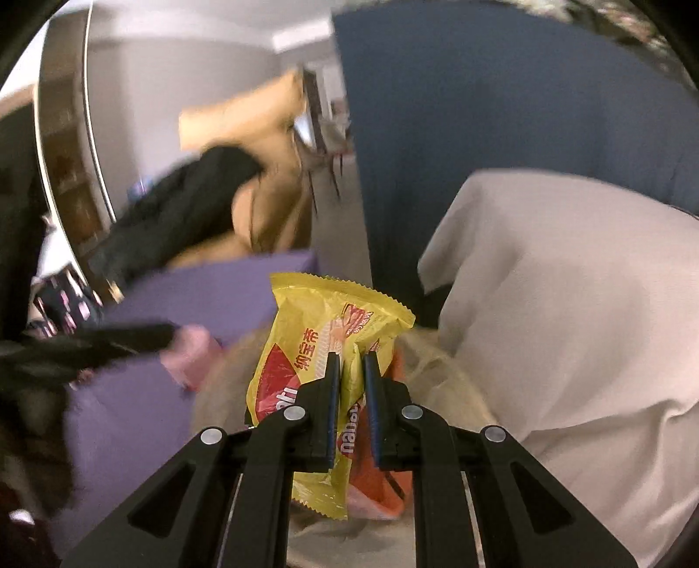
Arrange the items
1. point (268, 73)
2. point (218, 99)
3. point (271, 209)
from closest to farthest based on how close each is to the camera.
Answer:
point (271, 209) < point (218, 99) < point (268, 73)

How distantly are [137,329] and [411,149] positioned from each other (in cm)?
37.7

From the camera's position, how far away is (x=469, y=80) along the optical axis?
249 mm

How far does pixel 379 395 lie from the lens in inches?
3.47

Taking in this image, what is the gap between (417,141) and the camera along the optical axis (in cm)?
32.9

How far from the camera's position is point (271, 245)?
0.614m

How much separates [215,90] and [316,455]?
3643mm

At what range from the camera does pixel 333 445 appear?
68 millimetres

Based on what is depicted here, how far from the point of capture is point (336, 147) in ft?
10.143

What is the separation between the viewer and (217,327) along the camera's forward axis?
322mm

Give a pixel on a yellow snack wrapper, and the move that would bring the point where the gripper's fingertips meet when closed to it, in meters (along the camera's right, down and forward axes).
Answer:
(323, 323), offset (-0.014, -0.022, 0.007)

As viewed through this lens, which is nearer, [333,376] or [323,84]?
[333,376]

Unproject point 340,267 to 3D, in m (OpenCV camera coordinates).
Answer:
(-0.058, -0.161, 1.604)

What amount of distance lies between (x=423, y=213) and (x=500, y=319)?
10.71 inches

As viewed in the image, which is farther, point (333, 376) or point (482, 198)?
point (482, 198)

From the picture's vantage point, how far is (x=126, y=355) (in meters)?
0.114

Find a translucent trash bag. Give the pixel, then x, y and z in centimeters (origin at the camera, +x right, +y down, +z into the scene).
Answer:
[440, 363], at (8.1, 6.2, 22.7)

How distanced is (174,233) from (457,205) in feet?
2.307

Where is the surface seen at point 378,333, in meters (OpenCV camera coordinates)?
(0.014, 0.019, 0.128)
